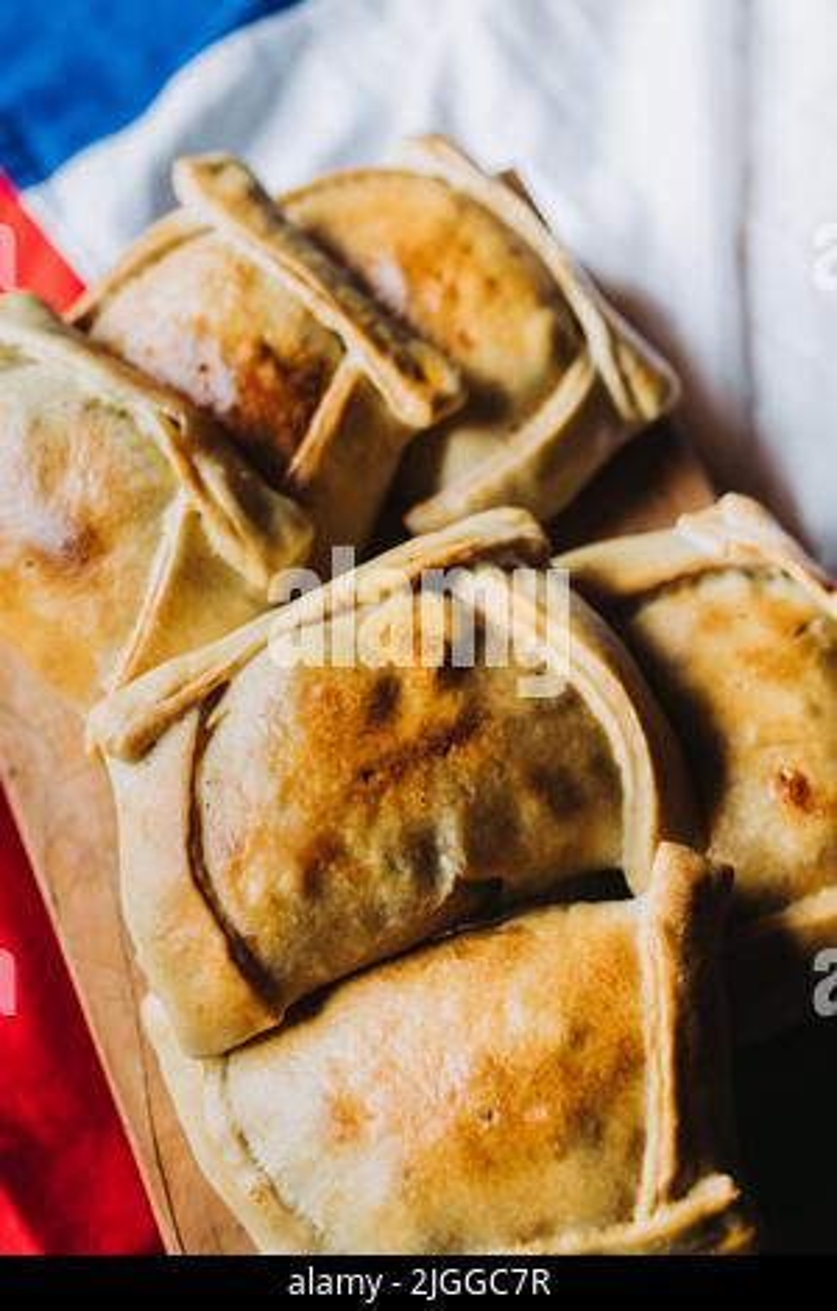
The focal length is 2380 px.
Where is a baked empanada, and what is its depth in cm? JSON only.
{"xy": [375, 774], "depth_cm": 58.0}
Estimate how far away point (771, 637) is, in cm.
63.1
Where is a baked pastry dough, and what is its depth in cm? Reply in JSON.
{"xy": [492, 1092], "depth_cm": 56.2}
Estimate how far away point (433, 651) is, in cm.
58.7
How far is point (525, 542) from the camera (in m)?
0.617
